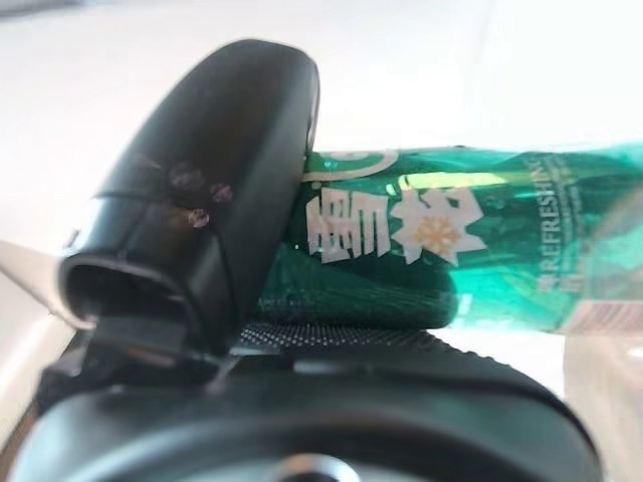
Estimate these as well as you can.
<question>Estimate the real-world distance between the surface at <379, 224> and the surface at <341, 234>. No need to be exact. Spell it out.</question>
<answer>ten millimetres</answer>
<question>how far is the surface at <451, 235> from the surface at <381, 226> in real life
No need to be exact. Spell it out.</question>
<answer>seventeen millimetres</answer>
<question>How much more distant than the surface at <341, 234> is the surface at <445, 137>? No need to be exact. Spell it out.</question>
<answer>two hundred thirteen millimetres</answer>
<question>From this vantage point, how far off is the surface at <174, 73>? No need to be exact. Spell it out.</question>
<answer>two hundred ninety-two millimetres</answer>
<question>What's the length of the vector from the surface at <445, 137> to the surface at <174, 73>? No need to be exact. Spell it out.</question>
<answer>two hundred sixty-seven millimetres</answer>
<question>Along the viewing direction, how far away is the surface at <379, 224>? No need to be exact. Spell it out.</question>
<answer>seventy-four millimetres</answer>
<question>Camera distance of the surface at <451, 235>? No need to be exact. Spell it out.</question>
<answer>seventy-four millimetres</answer>
